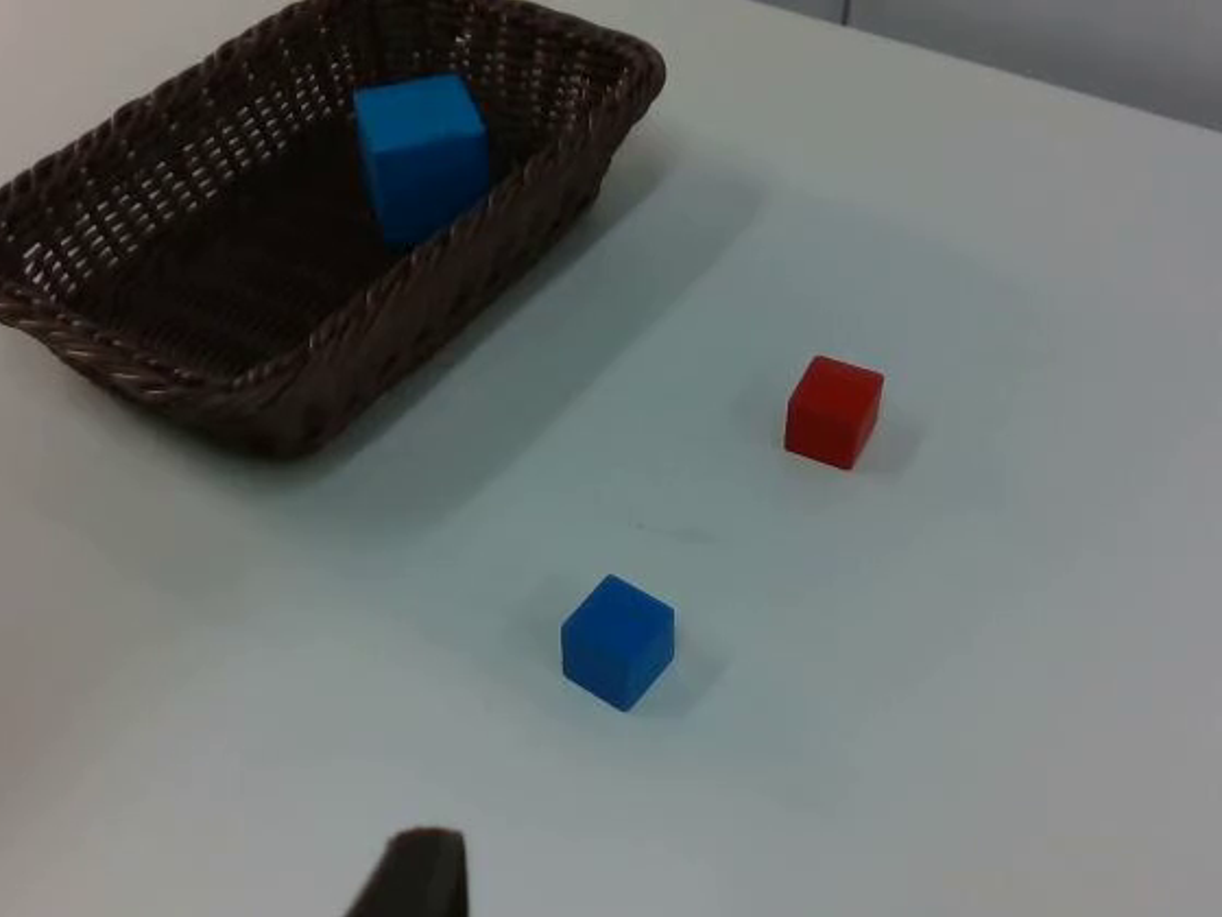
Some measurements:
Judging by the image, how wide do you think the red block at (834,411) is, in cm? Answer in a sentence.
My estimate is 3.5 cm.
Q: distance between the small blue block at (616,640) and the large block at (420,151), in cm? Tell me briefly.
Looks like 25.5 cm.
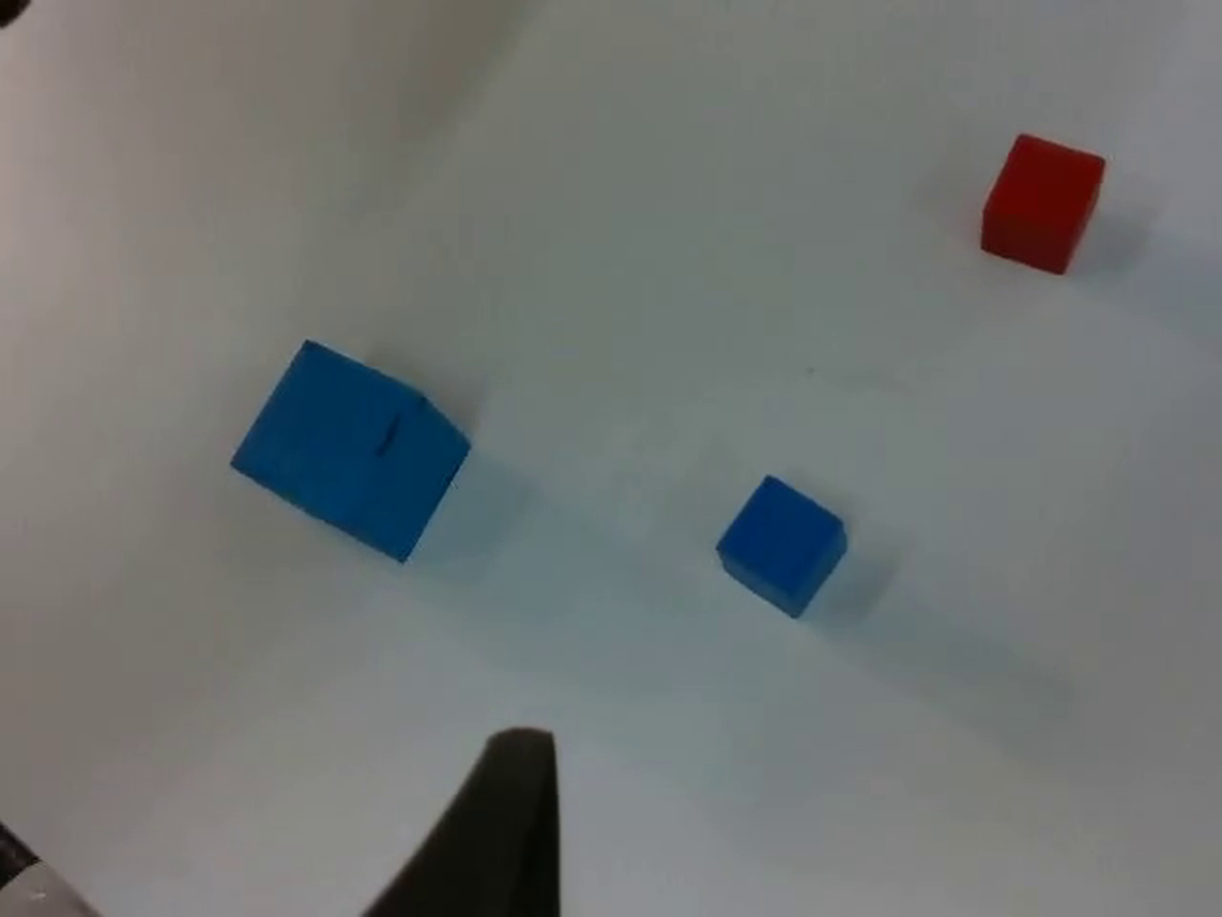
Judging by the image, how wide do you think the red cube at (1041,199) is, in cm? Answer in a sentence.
My estimate is 3.2 cm.
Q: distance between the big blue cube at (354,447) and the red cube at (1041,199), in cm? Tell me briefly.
Looks like 23.3 cm.
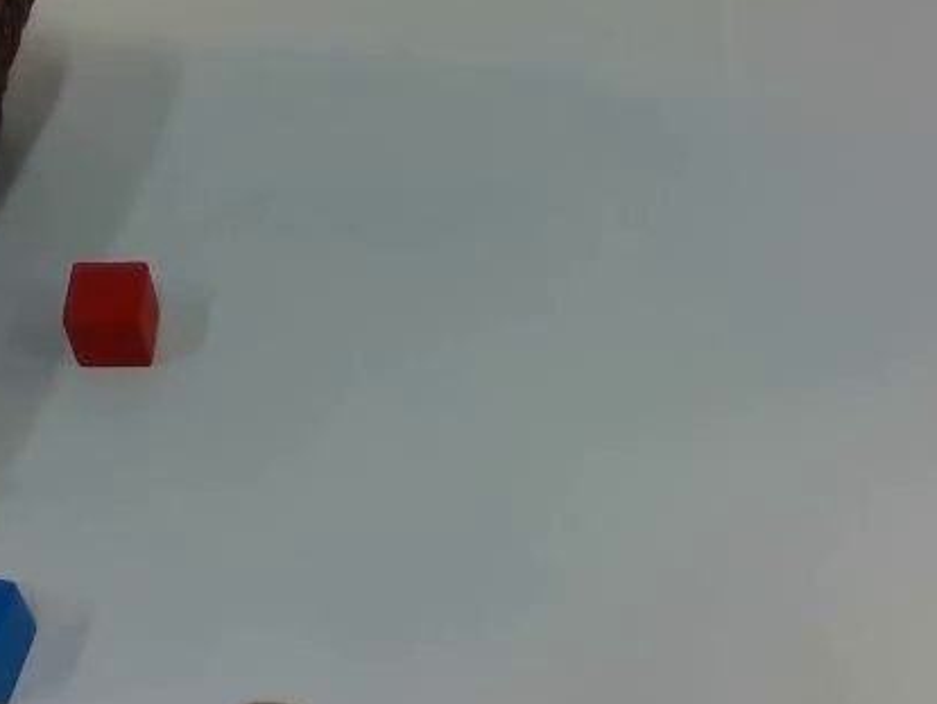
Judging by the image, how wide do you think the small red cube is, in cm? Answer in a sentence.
My estimate is 3.7 cm.
